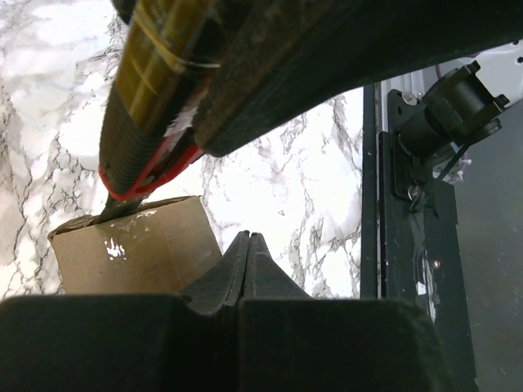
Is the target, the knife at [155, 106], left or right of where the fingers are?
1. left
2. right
1.

